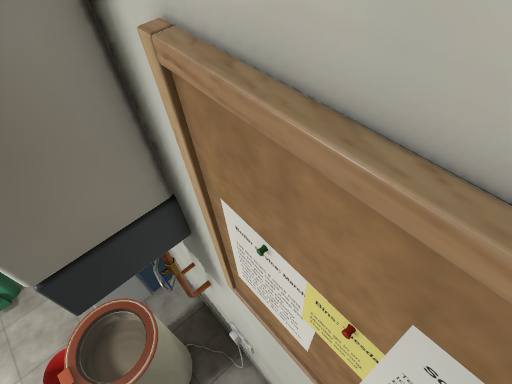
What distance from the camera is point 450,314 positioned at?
151mm

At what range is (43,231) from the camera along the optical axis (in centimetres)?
45.4

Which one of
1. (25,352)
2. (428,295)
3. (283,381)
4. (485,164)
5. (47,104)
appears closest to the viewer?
(485,164)

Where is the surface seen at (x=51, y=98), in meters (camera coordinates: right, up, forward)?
(-0.238, 0.109, 0.364)

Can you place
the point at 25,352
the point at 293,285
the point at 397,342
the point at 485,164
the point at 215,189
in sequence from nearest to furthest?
the point at 485,164, the point at 397,342, the point at 293,285, the point at 215,189, the point at 25,352

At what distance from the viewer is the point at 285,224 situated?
24.2 cm

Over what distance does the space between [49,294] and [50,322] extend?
60.99 inches

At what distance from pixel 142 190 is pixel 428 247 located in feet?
1.587

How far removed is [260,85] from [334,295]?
0.559ft

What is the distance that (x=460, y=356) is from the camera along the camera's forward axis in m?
0.164

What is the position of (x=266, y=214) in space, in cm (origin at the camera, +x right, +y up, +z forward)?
(0.9, -1.9, 26.1)

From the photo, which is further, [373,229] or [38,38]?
[38,38]

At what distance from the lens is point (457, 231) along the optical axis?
10.9 centimetres

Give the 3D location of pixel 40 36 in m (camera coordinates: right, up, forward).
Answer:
(-0.224, 0.161, 0.325)

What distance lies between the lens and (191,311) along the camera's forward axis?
67.82 inches

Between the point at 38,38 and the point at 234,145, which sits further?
the point at 38,38

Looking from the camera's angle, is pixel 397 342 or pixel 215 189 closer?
pixel 397 342

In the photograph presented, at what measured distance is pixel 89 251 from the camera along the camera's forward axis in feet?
1.780

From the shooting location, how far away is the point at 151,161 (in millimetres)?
515

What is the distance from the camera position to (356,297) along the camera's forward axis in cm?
21.9

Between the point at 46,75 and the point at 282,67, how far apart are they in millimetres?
314

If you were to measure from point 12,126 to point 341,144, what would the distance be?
38.4 centimetres

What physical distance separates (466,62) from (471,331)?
121 millimetres
